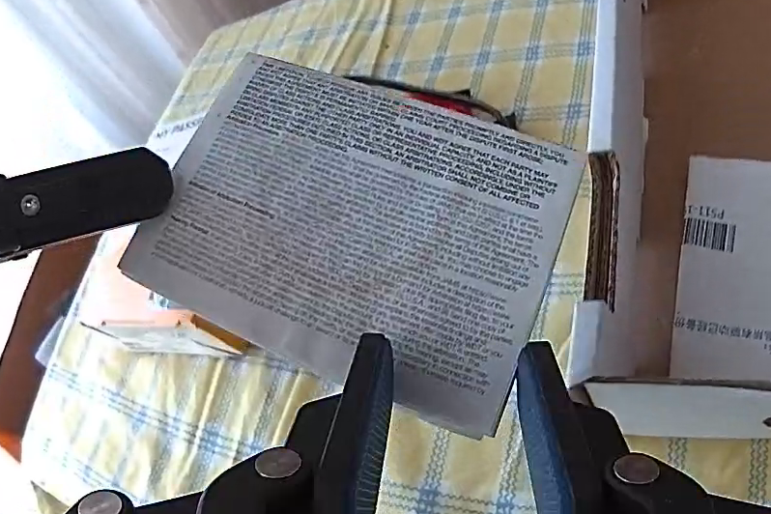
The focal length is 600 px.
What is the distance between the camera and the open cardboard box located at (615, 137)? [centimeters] about 19.8 centimeters
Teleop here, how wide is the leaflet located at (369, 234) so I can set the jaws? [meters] about 0.073 meters
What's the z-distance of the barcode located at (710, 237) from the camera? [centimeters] about 21.3 centimeters
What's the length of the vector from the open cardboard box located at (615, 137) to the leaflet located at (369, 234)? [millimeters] about 102 millimeters
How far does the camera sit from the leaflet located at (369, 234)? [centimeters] about 13.6 centimeters
